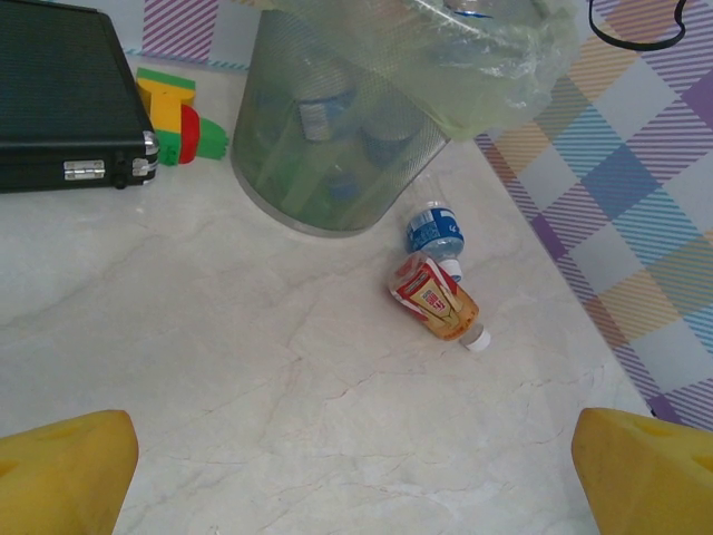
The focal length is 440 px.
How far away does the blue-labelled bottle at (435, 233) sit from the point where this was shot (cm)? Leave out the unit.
52.5

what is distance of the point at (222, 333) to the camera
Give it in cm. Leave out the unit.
40.2

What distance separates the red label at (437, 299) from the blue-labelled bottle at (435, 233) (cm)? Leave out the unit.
9.4

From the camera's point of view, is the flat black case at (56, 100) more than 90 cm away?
Nope

